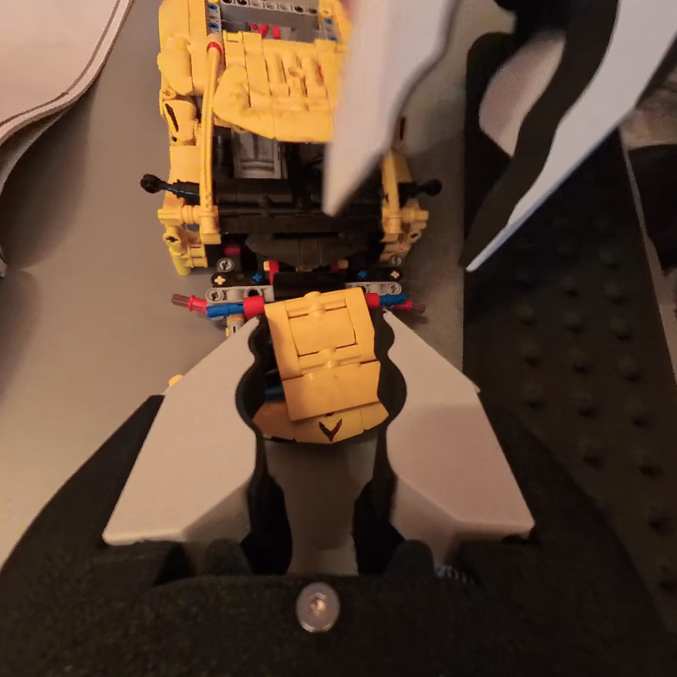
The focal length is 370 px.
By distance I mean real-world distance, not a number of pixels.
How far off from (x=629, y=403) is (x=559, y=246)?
90mm

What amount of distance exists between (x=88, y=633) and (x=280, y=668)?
0.025 meters

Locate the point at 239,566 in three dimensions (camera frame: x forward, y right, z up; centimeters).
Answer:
(5.6, -1.5, -3.6)

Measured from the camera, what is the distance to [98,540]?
5.9 cm

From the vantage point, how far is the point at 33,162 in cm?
19.3

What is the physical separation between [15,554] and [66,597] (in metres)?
0.013

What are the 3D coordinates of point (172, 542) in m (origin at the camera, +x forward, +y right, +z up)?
(0.059, -0.028, -0.034)

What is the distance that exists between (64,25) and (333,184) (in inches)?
10.21

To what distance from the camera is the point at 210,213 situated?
14.4 centimetres

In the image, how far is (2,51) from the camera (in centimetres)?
21.6

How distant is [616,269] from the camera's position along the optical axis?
207 millimetres

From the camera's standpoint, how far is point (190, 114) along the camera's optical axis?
0.158 meters

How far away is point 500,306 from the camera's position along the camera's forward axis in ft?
0.635

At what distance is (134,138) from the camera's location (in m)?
0.212

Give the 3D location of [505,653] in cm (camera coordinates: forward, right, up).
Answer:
(4.5, 2.1, -3.9)

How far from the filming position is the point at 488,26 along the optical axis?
338 mm

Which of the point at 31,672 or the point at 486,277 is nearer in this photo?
the point at 31,672

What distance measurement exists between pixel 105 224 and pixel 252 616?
0.200m

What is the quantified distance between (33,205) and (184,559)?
20.6cm
